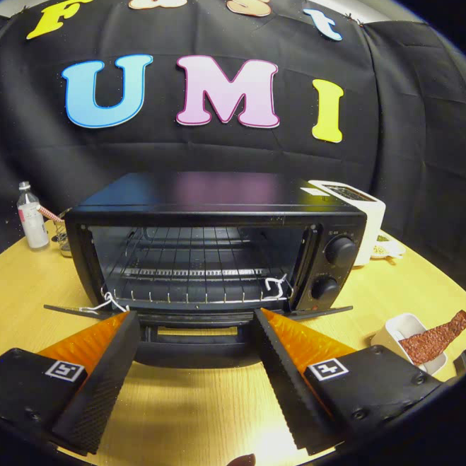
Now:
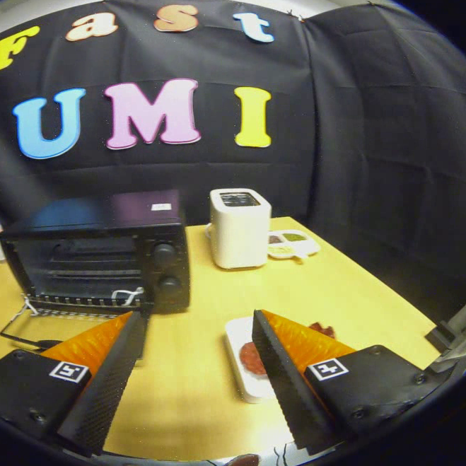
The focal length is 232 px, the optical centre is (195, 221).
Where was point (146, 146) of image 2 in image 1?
[221, 126]
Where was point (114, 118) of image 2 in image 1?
[187, 91]
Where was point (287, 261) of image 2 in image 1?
[382, 262]
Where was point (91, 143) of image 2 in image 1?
[155, 116]
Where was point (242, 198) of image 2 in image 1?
[351, 192]
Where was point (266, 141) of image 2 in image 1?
[338, 137]
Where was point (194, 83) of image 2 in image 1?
[274, 67]
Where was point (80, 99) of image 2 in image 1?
[147, 67]
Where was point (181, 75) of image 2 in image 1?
[260, 57]
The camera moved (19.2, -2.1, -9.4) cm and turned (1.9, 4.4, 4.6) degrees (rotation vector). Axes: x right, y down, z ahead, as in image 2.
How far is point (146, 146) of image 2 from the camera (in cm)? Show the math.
Match in image 1: (221, 126)
Lens distortion: too large to triangulate
Depth by eye ≈ 83.2 cm
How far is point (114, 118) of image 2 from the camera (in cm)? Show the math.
Match in image 1: (187, 91)
Lens distortion: too large to triangulate
Depth by eye ≈ 76.4 cm
